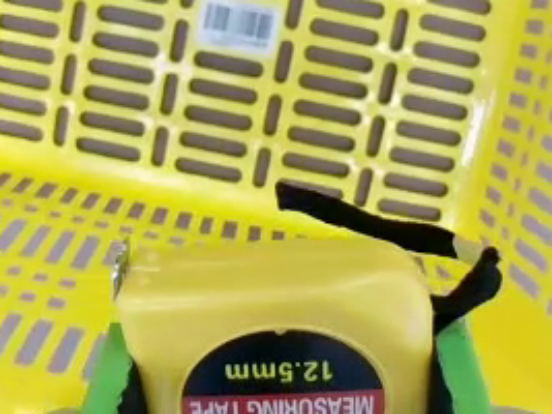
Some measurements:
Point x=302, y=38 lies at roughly 0.365 m from the camera.
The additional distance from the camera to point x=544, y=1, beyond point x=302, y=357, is 0.206 m.
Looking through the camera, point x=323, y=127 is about 0.379 m away.
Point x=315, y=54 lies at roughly 0.369 m from the camera.
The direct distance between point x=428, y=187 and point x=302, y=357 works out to 0.277 m.
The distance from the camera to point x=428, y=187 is 0.389 m.
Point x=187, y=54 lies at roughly 0.368 m from the camera.
